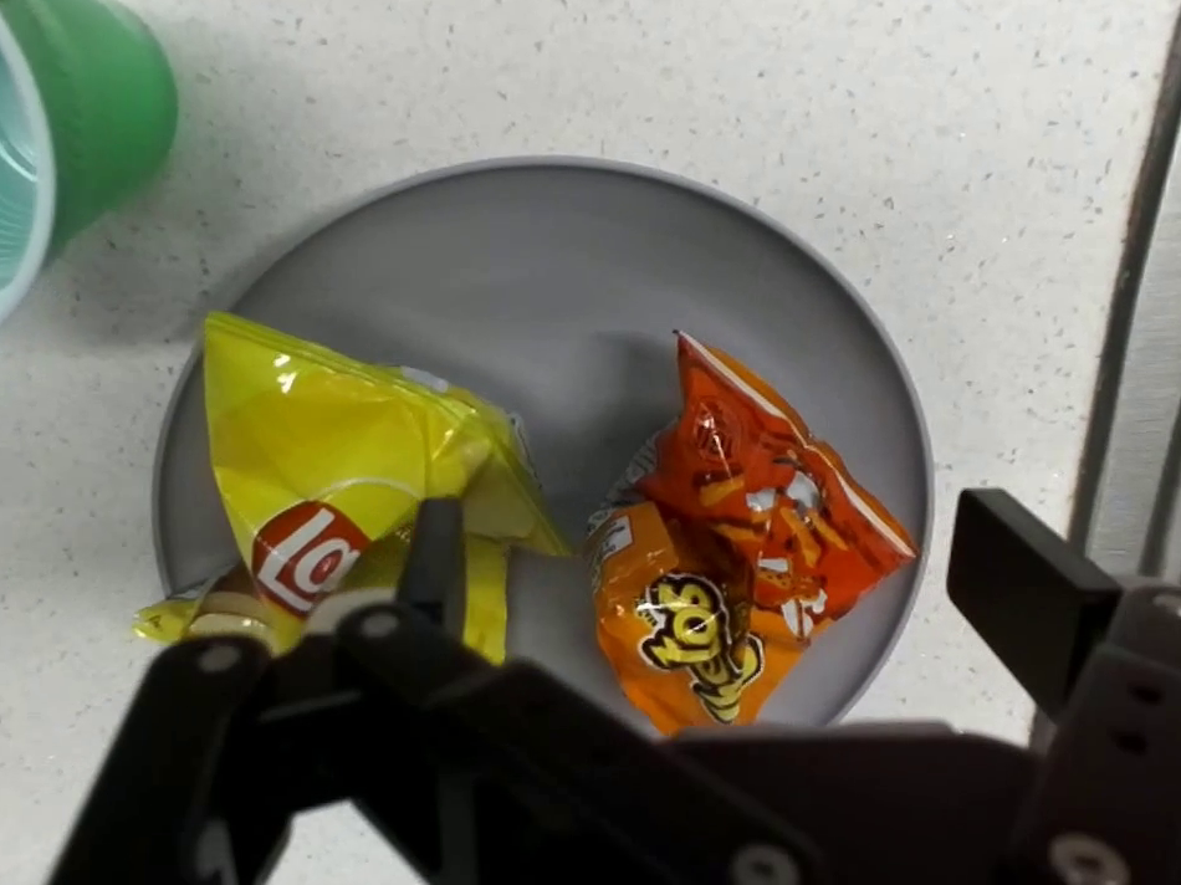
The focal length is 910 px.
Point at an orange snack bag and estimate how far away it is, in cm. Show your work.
Position in the image: (741, 537)
Edges: (598, 646), (809, 431)
Size in the image = sqrt((809 - 598)^2 + (646 - 431)^2) = 301 px
Actual size: about 9.1 cm
Distance from the camera = focal length * actual size / size in the image = 910 * 9.1 / 301 = 27.5 cm
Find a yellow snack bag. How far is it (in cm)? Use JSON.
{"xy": [344, 438], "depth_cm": 23.9}
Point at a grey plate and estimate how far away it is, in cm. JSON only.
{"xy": [530, 239], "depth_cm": 28.4}
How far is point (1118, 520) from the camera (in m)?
0.330
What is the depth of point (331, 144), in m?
0.275
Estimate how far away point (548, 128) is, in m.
0.274
